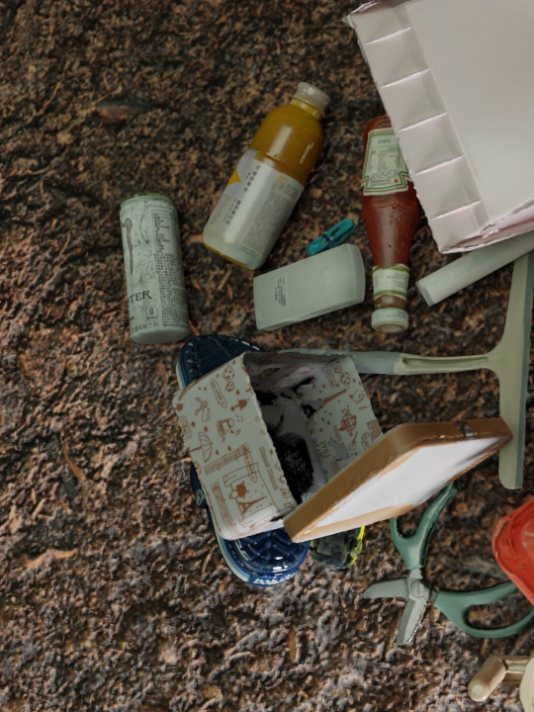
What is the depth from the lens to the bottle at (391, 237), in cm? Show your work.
Opposite edges: (387, 117), (385, 333)
Actual size across the view ≈ 20.3 cm
Size in the image = √((387 - 385)² + (333 - 117)²) = 216 px
Focal length ≈ 910 px
Distance from the camera = focal length × actual size / size in the image = 910 × 20.3 / 216 = 85.5 cm
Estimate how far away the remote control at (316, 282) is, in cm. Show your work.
Opposite edges: (254, 305), (365, 269)
Actual size across the view ≈ 11.1 cm
Size in the image = √((365 - 254)² + (305 - 269)²) = 117 px
Distance from the camera = focal length × actual size / size in the image = 910 × 11.1 / 117 = 86.3 cm
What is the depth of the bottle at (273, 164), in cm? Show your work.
Opposite edges: (316, 86), (225, 258)
Actual size across the view ≈ 19.2 cm
Size in the image = √((316 - 225)² + (258 - 86)²) = 195 px
Distance from the camera = focal length × actual size / size in the image = 910 × 19.2 / 195 = 89.6 cm
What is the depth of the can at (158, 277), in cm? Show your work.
Opposite edges: (147, 194), (161, 343)
Actual size across the view ≈ 15.2 cm
Size in the image = √((161 - 147)² + (343 - 194)²) = 150 px
Distance from the camera = focal length × actual size / size in the image = 910 × 15.2 / 150 = 92.2 cm
